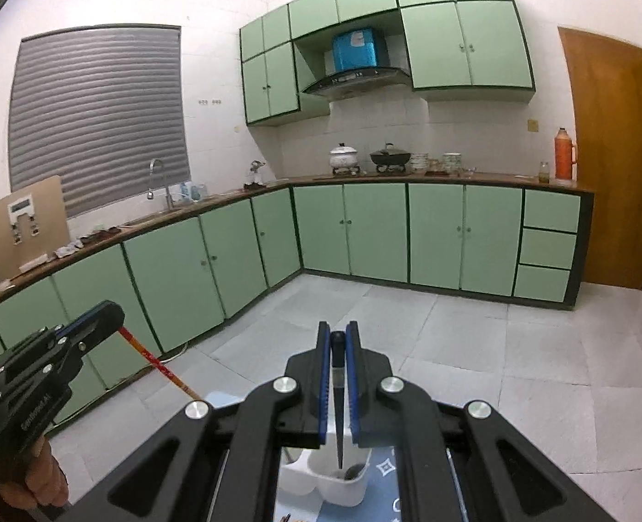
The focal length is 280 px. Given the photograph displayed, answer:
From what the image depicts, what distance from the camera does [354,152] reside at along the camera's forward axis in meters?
2.077

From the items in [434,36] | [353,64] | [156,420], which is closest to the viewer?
[156,420]

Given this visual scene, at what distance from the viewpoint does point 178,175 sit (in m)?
1.914

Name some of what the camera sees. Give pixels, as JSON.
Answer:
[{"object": "black chopstick", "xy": [338, 426]}, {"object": "blue mat", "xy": [382, 513]}]

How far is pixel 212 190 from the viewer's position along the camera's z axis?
219.1 centimetres

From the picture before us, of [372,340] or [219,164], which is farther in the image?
[219,164]

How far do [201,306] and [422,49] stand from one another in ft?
6.979

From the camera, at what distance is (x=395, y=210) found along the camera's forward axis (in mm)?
1777

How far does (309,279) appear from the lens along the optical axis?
7.581 feet

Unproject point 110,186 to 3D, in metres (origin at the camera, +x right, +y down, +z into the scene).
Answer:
(-1.442, -0.503, 1.480)

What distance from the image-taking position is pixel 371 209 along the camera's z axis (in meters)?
1.877

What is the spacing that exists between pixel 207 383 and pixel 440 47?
235.4cm

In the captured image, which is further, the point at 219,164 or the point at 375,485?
the point at 219,164

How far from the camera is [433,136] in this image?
1.918 meters

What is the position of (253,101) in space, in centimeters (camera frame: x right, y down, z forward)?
(-62.4, -143.6, 220.9)

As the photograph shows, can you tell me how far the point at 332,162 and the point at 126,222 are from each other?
1.619 meters

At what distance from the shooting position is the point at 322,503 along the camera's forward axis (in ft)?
1.007

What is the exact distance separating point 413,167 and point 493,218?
64.6 cm
